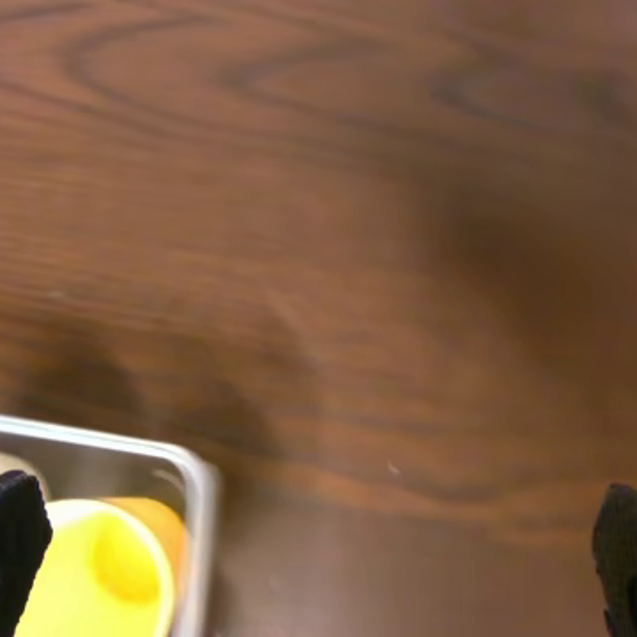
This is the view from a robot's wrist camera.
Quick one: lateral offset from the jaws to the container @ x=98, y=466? Left 119 mm
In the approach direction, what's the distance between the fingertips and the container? Approx. 180 mm
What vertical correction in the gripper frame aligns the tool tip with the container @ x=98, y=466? Down 135 mm
